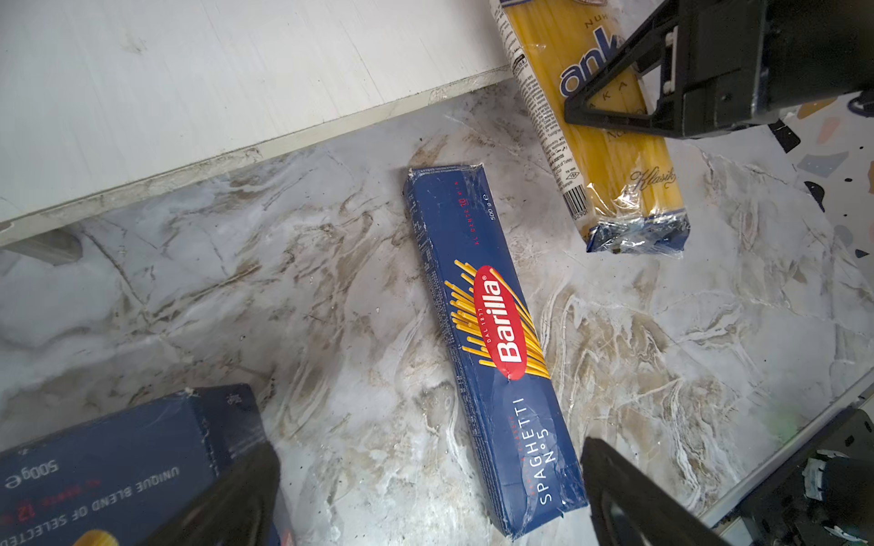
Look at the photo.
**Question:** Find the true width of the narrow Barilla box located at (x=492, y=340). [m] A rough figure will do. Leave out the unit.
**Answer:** 0.07

